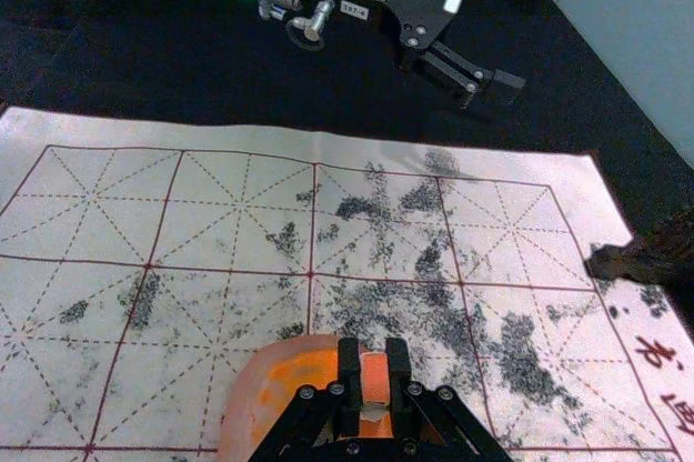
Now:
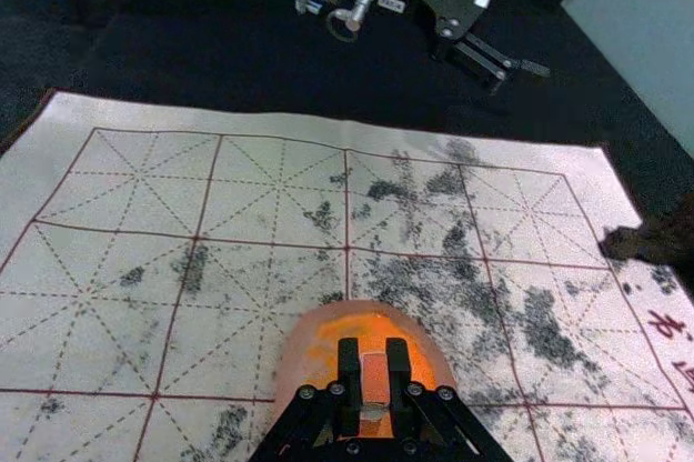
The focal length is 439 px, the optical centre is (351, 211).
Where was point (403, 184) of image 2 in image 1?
[376, 201]
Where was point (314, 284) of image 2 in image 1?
[273, 316]
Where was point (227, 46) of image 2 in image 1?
[195, 53]
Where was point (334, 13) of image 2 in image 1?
[292, 22]
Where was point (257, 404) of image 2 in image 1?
[201, 455]
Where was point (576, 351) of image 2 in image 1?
[556, 385]
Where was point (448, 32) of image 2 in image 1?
[413, 42]
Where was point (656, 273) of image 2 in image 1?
[646, 294]
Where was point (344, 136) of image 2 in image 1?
[315, 148]
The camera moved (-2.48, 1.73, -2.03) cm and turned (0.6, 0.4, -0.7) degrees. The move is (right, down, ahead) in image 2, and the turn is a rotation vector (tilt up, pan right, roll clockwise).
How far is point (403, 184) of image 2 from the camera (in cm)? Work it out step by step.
Match in image 1: (376, 201)
Lens distortion: small
Without the rotation = (376, 201) rotated by (-0.6, -0.4, 0.7) degrees = (373, 206)
Shift in x = 373 − 403 = -30 px
Pixels from centre = 373 − 351 = 22 px
Depth = (focal length × move right − pixels from centre × move ahead) / shift = (439 × (-2.48) − 22 × (-2.03)) / (-30) = (-1088.72 − (-44.66)) / (-30) = -1044.06 / (-30) = 34.8 cm
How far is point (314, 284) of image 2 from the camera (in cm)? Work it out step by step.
Match in image 1: (273, 316)
Lens distortion: small
Without the rotation = (273, 316) rotated by (-0.6, -0.4, 0.7) degrees = (268, 320)
Shift in x = 268 − 314 = -46 px
Pixels from centre = 268 − 351 = -83 px
Depth = (focal length × move right − pixels from centre × move ahead) / shift = (439 × (-2.48) − (-83) × (-2.03)) / (-46) = (-1088.72 − 168.49) / (-46) = -1257.21 / (-46) = 27.3 cm
